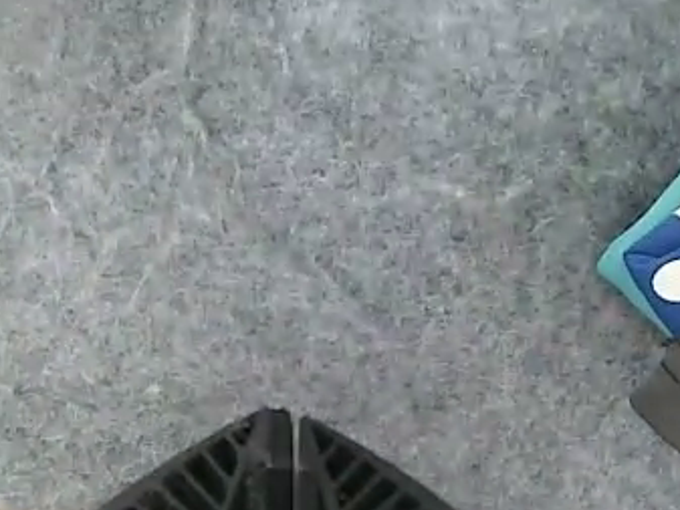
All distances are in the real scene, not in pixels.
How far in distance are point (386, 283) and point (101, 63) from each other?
86 mm

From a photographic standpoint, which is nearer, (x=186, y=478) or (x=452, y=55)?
(x=186, y=478)

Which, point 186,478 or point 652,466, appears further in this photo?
point 652,466

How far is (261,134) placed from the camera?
220mm

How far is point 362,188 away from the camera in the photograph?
0.225 metres

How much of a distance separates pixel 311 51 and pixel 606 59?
0.236ft

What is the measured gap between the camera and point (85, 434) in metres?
0.231

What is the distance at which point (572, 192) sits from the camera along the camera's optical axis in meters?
0.231

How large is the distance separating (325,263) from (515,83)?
0.064 metres

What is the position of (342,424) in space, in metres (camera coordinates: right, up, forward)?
(0.001, -0.044, 0.238)

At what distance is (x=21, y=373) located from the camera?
8.91 inches

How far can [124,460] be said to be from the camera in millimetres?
234

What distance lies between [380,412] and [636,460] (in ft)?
0.239

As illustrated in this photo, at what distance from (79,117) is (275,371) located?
3.08 inches

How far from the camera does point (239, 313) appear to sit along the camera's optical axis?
0.229m

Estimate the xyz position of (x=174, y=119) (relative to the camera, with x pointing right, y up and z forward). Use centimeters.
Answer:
(-3.9, 3.2, 21.7)

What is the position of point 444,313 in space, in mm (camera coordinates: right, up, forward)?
(27, -15, 234)

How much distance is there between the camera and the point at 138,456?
23.4 cm

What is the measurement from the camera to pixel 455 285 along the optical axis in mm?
233

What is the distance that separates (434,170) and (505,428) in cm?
7.2
